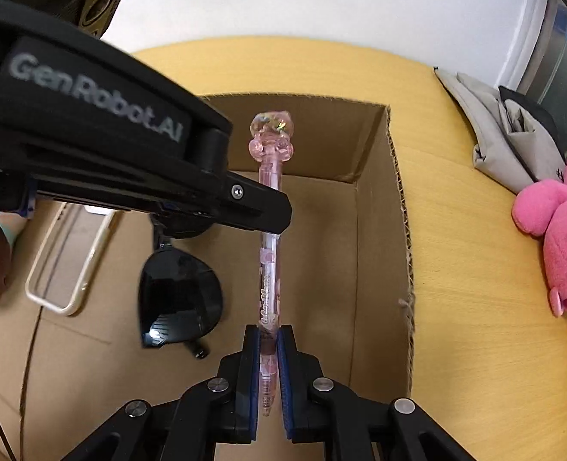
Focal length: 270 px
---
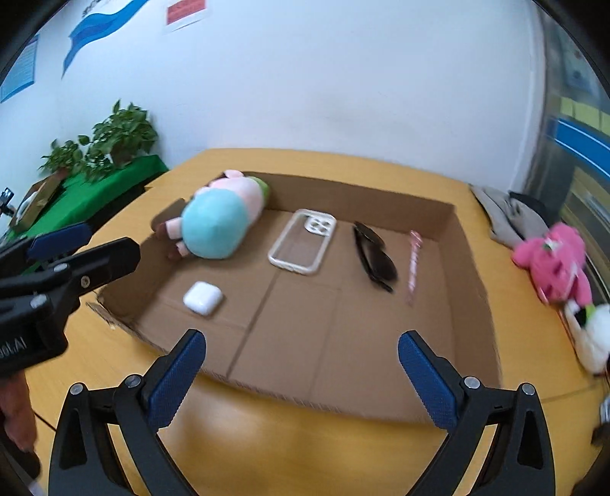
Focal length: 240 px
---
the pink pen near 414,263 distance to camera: 384mm.
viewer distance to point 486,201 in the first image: 260mm.
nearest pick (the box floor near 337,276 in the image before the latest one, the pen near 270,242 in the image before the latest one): The pen.
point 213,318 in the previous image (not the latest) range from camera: 175mm.
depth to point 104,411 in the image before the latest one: 134mm.
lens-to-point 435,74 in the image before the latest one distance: 453mm.
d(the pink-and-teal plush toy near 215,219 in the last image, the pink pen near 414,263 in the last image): 337mm.
